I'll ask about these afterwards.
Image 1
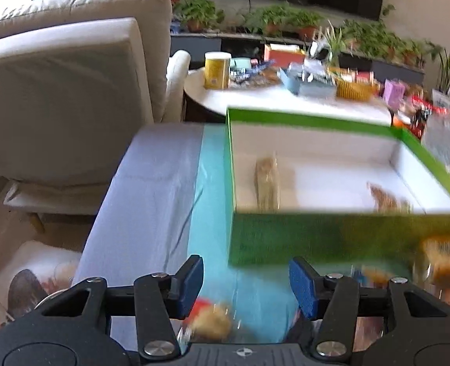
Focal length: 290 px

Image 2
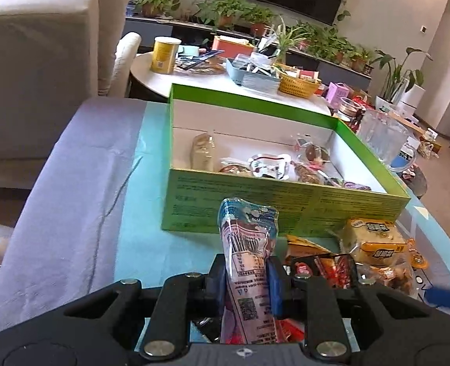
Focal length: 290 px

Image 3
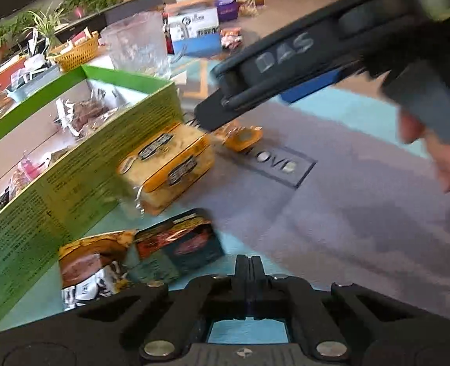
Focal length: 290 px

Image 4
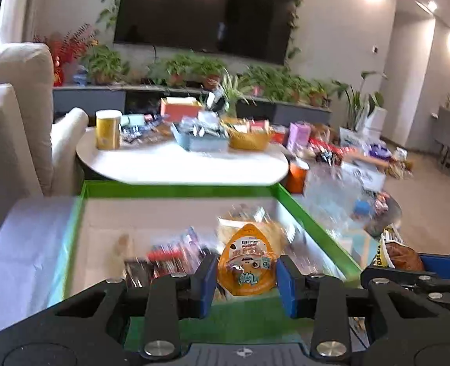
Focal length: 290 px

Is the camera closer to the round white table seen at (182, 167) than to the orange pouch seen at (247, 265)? No
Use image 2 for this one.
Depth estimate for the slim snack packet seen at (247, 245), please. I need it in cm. 14.0
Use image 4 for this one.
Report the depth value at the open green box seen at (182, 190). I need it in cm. 38.7
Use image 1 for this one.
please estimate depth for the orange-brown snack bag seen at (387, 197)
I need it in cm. 29.8
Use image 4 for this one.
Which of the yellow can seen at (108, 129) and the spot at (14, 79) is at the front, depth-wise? spot at (14, 79)
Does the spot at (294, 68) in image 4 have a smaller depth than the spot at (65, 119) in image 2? No
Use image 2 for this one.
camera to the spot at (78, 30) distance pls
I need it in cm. 38.9
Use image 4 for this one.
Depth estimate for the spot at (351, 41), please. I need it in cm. 275.2
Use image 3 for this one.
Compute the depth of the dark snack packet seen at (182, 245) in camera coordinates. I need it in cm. 17.0
